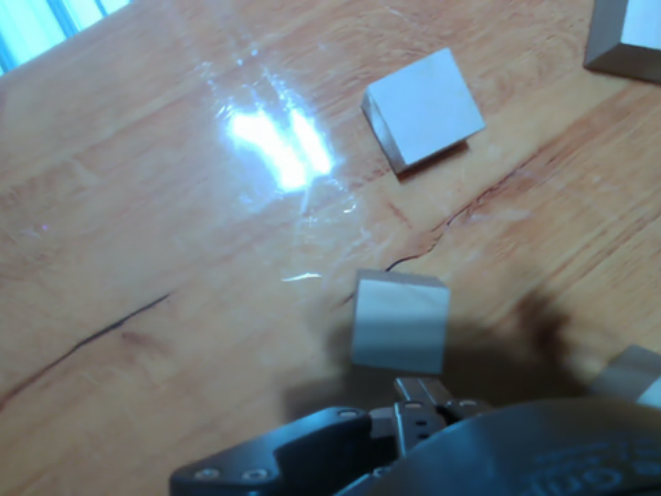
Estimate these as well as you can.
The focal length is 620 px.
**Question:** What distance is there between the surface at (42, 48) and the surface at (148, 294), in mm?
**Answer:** I'd say 165 mm.

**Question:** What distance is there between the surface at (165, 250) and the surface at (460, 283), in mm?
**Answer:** I'd say 186 mm.

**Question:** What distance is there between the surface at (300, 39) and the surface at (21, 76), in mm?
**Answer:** I'd say 174 mm.

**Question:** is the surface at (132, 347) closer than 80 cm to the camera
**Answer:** yes

